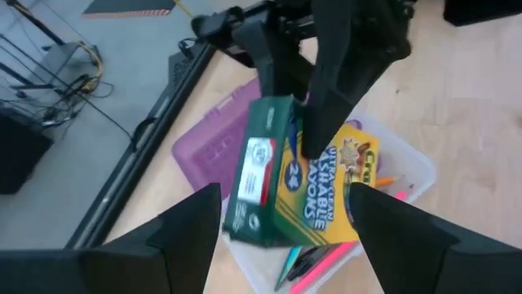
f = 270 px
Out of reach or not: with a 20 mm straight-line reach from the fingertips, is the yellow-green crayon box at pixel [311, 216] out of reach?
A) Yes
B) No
A

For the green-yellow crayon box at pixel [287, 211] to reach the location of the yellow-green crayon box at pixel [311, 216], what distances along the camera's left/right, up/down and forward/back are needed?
13 mm to the right, 5 mm down and 12 mm forward

